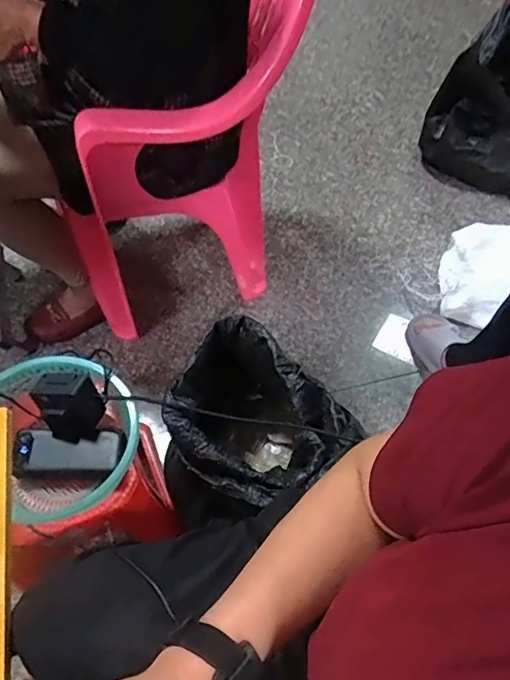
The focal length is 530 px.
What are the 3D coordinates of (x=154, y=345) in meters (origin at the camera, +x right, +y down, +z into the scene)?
(-0.217, 0.022, 1.185)

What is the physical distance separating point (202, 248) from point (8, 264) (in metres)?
0.428

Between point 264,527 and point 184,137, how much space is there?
0.608m

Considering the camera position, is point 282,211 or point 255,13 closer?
point 255,13

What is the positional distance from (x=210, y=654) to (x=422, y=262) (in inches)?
44.60

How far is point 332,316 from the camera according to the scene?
1.210 m

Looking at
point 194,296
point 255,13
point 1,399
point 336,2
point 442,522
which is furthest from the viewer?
point 336,2

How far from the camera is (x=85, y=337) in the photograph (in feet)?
3.911

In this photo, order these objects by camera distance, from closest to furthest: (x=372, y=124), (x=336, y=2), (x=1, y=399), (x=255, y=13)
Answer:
(x=1, y=399), (x=255, y=13), (x=372, y=124), (x=336, y=2)

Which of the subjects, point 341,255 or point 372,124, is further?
point 372,124

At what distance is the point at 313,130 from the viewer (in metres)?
1.540

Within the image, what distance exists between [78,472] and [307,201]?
919 millimetres

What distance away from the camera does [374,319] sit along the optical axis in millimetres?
1206

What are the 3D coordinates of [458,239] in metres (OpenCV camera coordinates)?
(0.477, -0.224, 1.272)

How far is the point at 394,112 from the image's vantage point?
1581mm

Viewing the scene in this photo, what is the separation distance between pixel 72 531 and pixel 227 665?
48.0 cm

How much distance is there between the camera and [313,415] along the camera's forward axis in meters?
0.808

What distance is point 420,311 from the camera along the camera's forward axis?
1198 mm

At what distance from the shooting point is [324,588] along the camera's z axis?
0.344 metres

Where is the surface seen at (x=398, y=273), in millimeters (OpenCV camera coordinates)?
(340, -146, 1271)

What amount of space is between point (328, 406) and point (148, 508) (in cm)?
31.4

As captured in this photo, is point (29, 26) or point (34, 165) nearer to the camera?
point (29, 26)

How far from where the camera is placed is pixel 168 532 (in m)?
0.759
